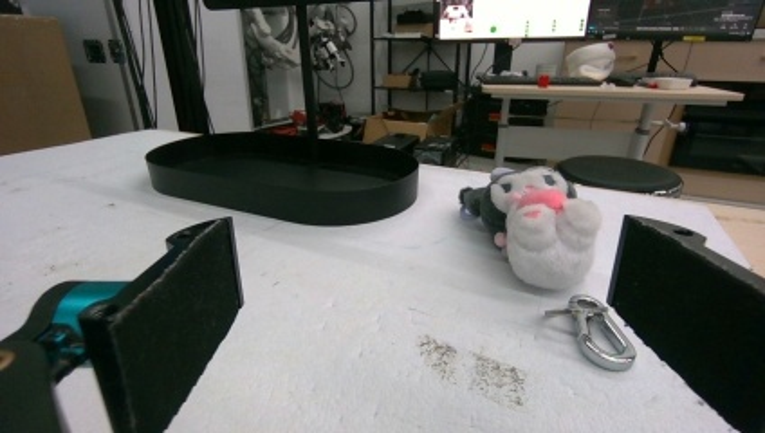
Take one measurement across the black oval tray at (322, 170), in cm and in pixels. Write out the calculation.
Physical size ≈ 25.4 cm
Opposite edges: (147, 163), (415, 192)
Size in the image = √((415 - 147)² + (192 - 163)²) = 270 px
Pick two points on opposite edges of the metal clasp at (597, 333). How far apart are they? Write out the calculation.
Physical size ≈ 4.2 cm
Opposite edges: (568, 303), (630, 367)
Size in the image = √((630 - 568)² + (367 - 303)²) = 89 px
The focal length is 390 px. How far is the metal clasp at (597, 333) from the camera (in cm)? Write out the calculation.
Distance from the camera = focal length × physical size / size in the image = 390 × 4.2 / 89 = 18.4 cm
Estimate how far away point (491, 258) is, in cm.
26.8
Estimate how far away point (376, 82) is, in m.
3.46
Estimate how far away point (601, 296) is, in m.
0.23
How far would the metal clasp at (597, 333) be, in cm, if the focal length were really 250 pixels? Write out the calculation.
Distance from the camera = focal length × physical size / size in the image = 250 × 4.2 / 89 = 11.8 cm
